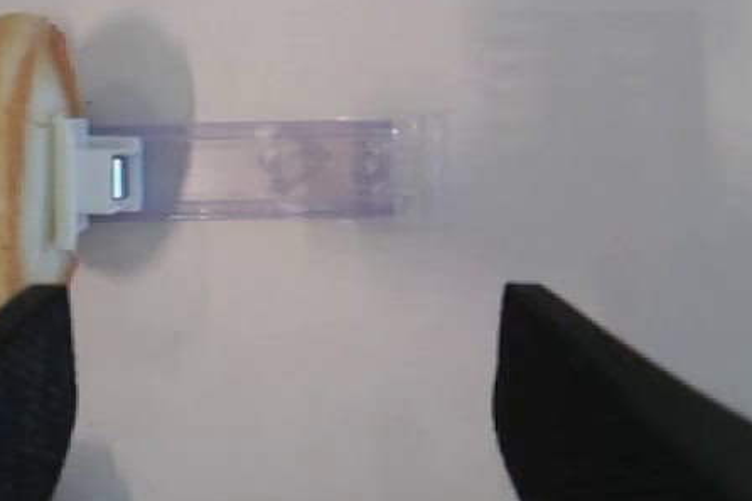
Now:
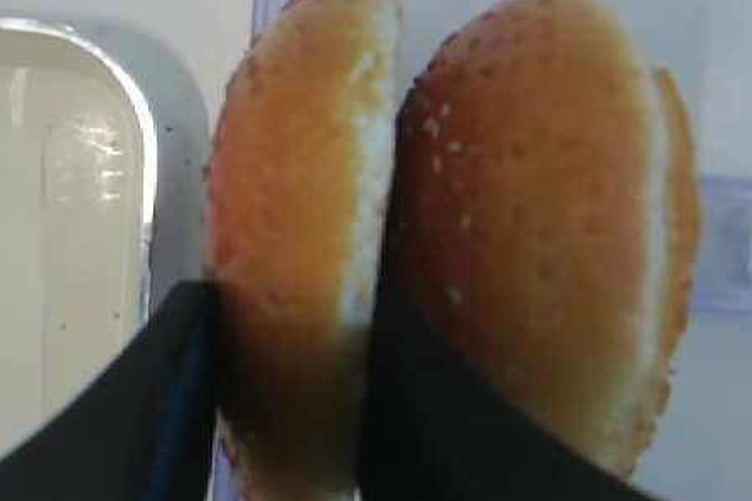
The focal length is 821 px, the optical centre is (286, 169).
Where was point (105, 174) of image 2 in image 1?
out of view
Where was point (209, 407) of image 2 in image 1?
on the gripper
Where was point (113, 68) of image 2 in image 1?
out of view
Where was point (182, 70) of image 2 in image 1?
out of view
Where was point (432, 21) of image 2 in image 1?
hidden
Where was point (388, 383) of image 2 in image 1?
on the gripper
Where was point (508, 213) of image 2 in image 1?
out of view
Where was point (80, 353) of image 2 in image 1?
out of view
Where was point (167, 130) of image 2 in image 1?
out of view
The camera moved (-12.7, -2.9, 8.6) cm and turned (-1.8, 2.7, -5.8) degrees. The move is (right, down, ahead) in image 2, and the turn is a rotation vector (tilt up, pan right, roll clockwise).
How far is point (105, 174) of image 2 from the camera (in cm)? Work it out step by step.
In image 1: out of view, so can't triangulate
Estimated depth ≈ 20.9 cm
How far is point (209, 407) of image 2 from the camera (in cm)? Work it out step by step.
In image 1: it moves with the camera, so can't triangulate
Estimated depth ≈ 11.1 cm
